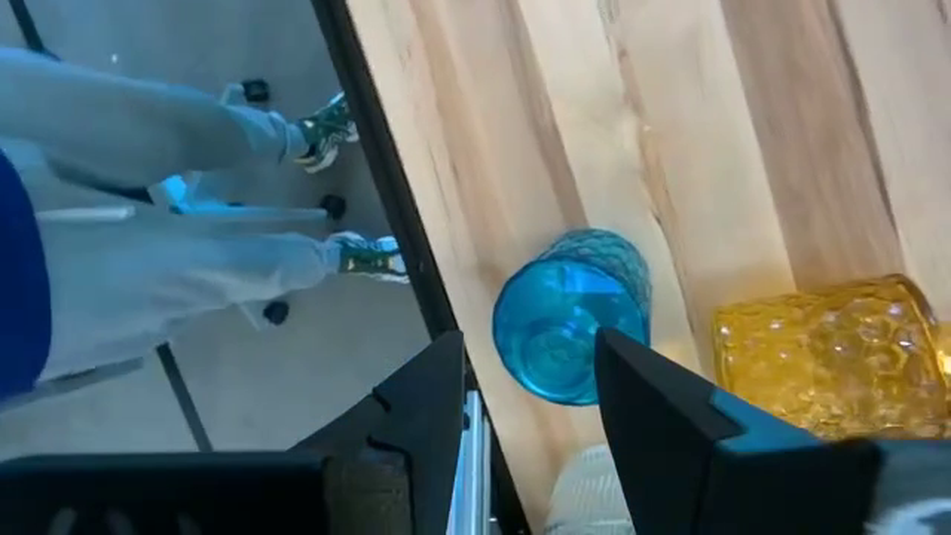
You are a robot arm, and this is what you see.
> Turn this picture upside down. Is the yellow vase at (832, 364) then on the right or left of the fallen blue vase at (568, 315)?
Left
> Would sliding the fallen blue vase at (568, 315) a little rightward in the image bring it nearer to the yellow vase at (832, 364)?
Yes
